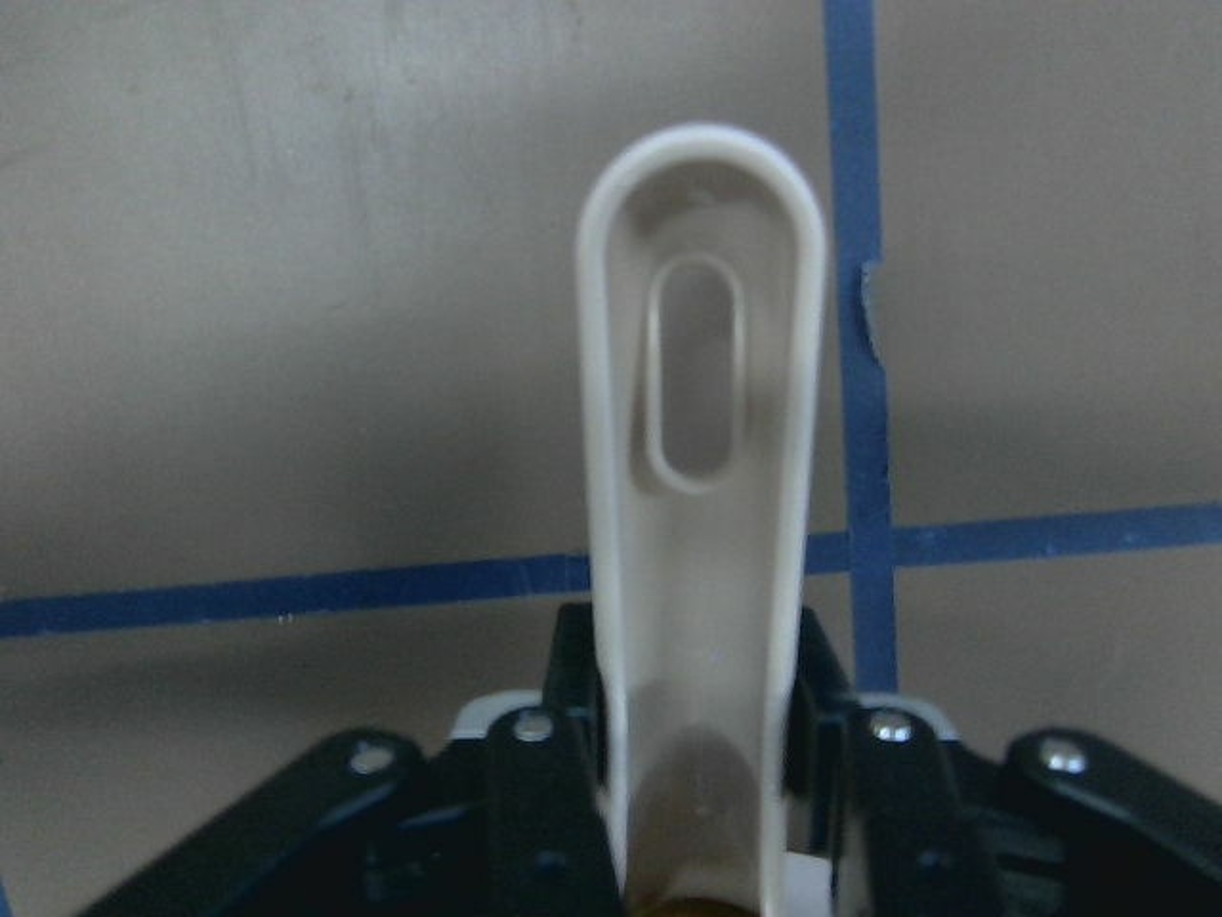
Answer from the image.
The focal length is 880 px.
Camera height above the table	7.8 in
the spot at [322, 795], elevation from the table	4.5 in
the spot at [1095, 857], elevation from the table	4.2 in
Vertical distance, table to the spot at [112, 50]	0.0 in
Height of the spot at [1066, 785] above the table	4.1 in
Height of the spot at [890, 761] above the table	4.1 in
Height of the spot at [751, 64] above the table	0.0 in
